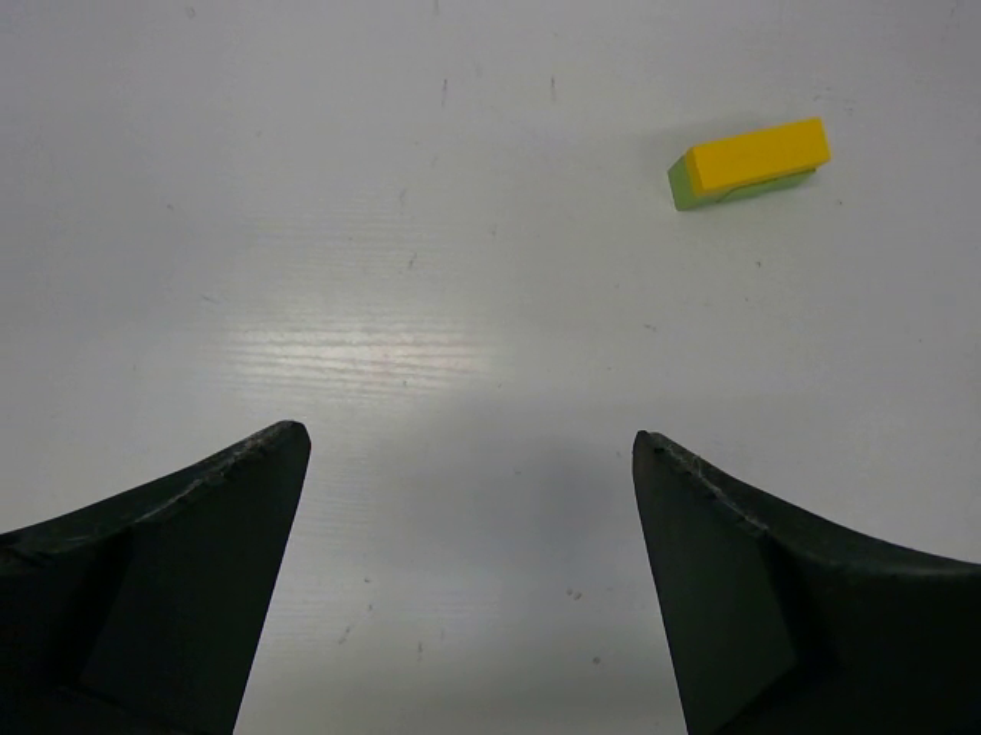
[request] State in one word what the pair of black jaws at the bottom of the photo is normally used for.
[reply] Gripping
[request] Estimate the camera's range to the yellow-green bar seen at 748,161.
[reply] 324 millimetres
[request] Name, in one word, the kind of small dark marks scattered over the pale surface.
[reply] Scuffs
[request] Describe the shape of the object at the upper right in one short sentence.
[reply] It is a rectangular block, longer than it is wide.
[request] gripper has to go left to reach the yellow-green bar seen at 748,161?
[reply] no
